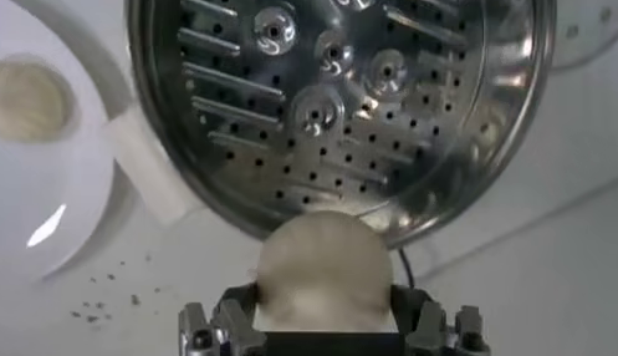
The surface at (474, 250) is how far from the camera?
59.8 cm

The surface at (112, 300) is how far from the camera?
48.8 cm

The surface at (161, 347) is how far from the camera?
51.6 cm

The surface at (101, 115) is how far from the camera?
41.2 cm

